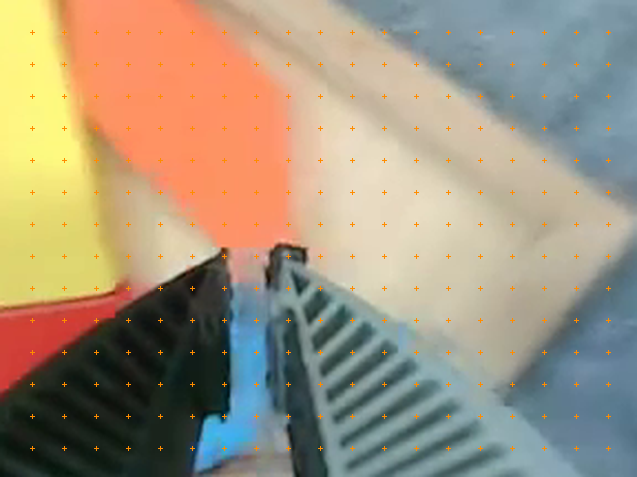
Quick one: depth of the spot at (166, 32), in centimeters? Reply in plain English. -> Its depth is about 16.4 cm.
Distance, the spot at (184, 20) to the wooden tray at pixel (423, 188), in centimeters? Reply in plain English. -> Approximately 5.0 cm.
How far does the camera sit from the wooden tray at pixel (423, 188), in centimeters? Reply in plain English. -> Around 17.5 cm.
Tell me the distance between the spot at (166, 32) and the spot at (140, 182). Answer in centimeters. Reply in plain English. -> 2.9 cm or so.
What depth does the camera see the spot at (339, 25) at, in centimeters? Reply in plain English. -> Close to 16.5 cm.
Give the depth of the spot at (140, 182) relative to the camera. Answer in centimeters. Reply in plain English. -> Roughly 17.8 cm from the viewpoint.
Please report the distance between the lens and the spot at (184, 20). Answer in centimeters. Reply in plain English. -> That's 16.3 cm.
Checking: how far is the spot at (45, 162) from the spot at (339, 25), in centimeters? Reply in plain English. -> Around 5.6 cm.
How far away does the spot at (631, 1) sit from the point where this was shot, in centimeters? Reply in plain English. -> Estimated at 16.5 cm.
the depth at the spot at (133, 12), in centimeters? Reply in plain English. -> It's roughly 16.3 cm from the lens.
